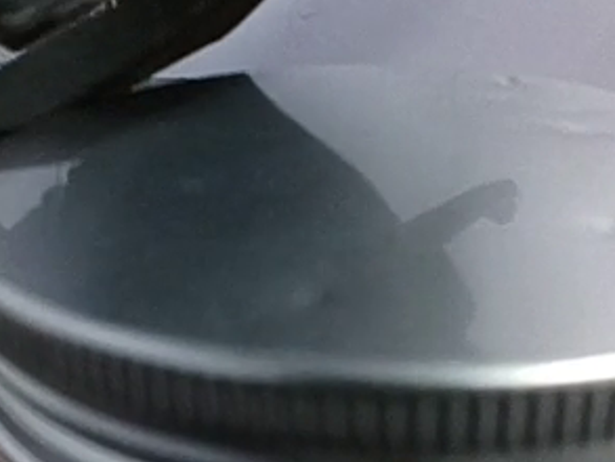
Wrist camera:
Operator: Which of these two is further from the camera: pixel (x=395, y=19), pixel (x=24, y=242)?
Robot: pixel (x=395, y=19)
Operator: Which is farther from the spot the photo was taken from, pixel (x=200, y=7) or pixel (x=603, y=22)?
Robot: pixel (x=603, y=22)
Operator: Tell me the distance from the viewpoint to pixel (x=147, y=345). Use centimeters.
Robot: 4.4
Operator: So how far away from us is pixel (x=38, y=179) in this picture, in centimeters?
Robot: 6.8
